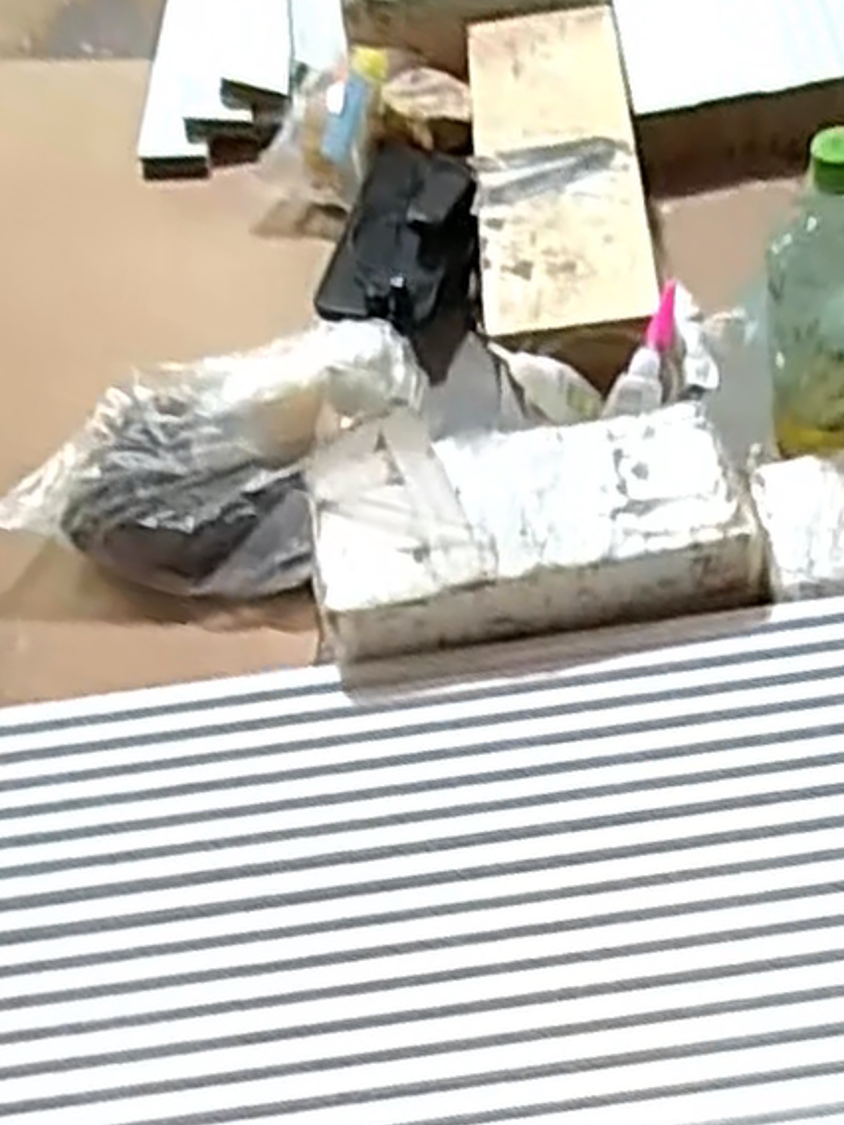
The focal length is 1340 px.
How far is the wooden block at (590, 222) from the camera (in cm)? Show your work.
Opposite edges: (573, 8), (595, 382)
Physical size ≈ 25.2 cm
Size in the image = √((595 − 573)² + (382 − 8)²) = 375 px
Depth = focal length × physical size ÷ size in the image = 1340 × 25.2 ÷ 375 = 90.0 cm
